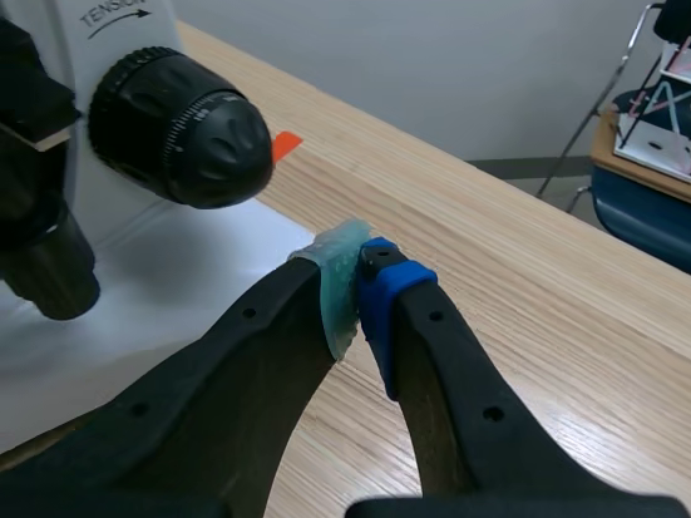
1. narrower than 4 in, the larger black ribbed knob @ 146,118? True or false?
True
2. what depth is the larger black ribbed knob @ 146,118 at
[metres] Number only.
0.173
